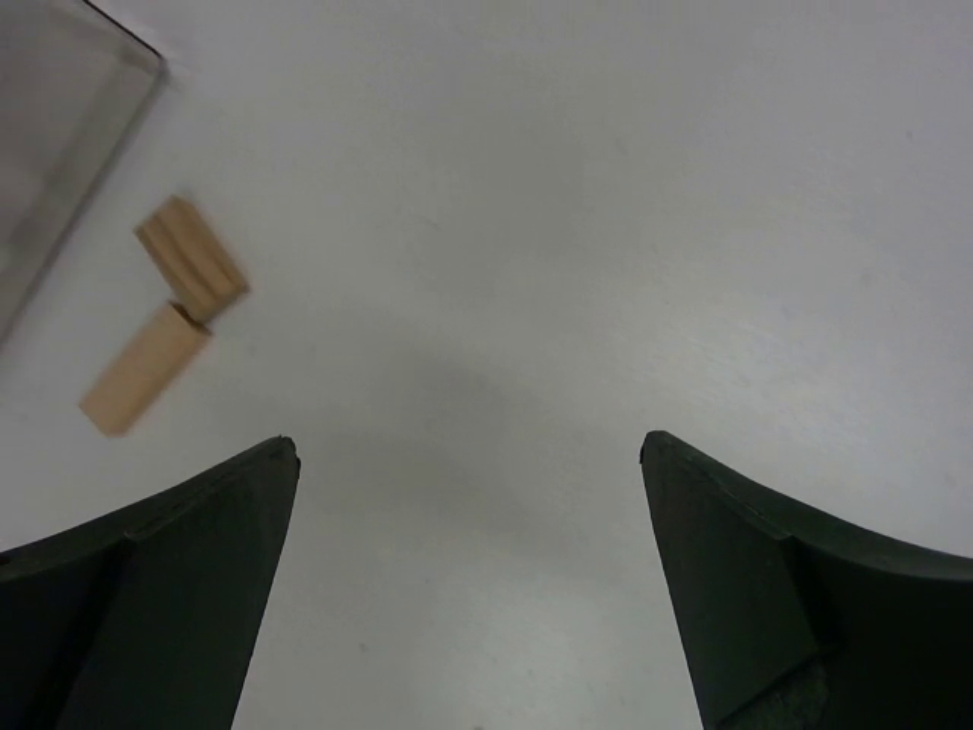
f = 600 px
1. Would the gripper have to move left or right to meet the blocks seen at [146, 370]?
a: right b: left
b
2. Would the gripper have to move left or right to meet the container seen at [61, 107]?
a: right b: left
b
3. how far do I still have to push forward to be even with the blocks seen at [146, 370]
a: 5in b: 3in c: 7in d: 2in
a
